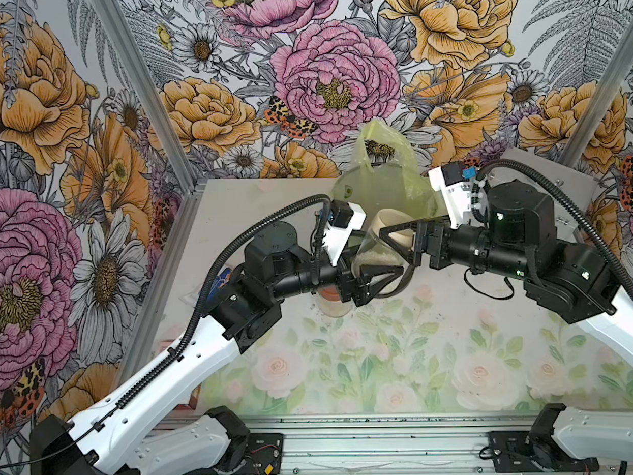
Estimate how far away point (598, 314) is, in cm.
41.1
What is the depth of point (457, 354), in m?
0.89
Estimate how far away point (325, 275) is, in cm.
57.5
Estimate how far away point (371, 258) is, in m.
0.65
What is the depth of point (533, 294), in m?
0.46
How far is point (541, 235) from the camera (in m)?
0.44
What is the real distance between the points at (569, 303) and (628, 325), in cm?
6.2
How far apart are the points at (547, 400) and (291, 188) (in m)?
0.89
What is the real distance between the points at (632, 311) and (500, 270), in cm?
14.3
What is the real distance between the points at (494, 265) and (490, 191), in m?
0.10
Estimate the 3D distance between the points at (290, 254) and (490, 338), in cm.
61.4
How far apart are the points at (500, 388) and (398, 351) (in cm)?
23.0
